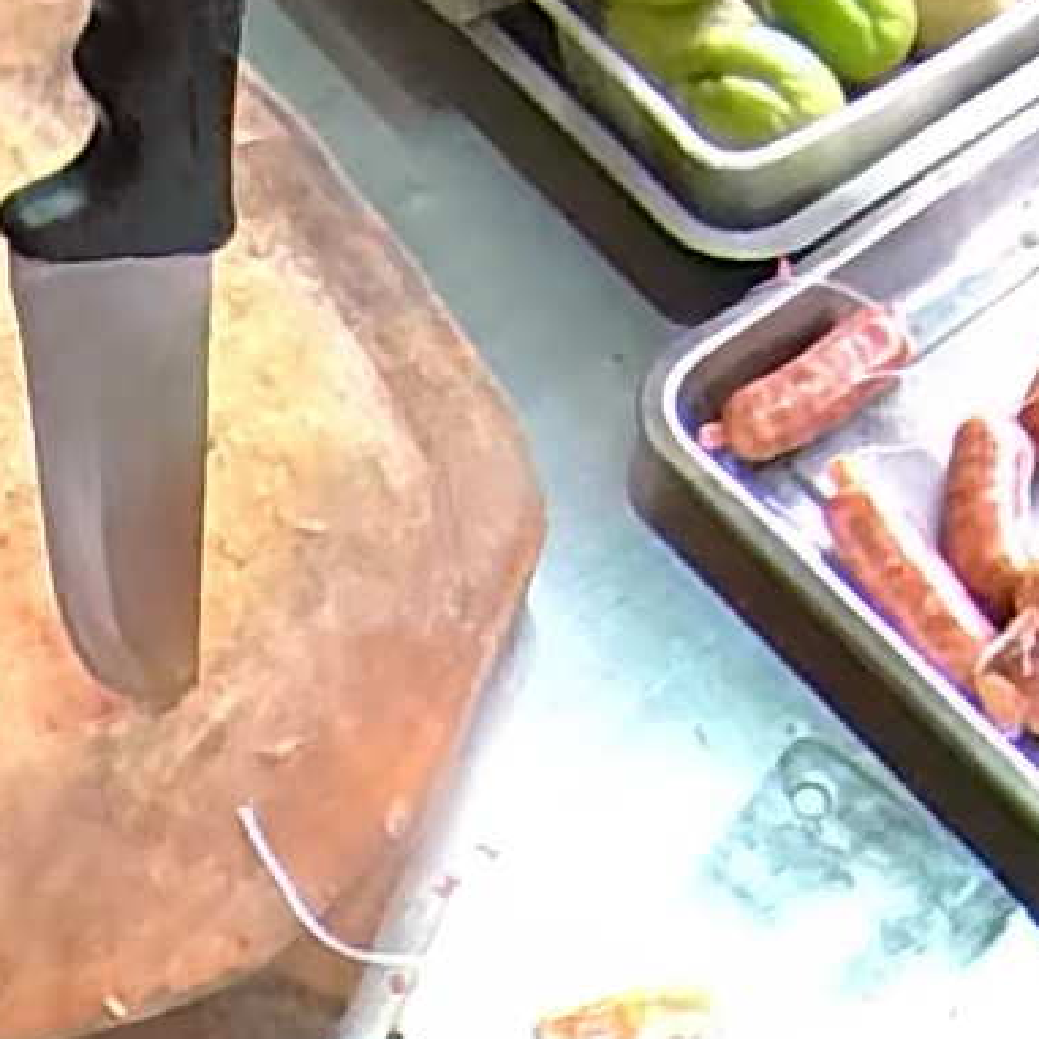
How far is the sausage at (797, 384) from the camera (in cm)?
65.8
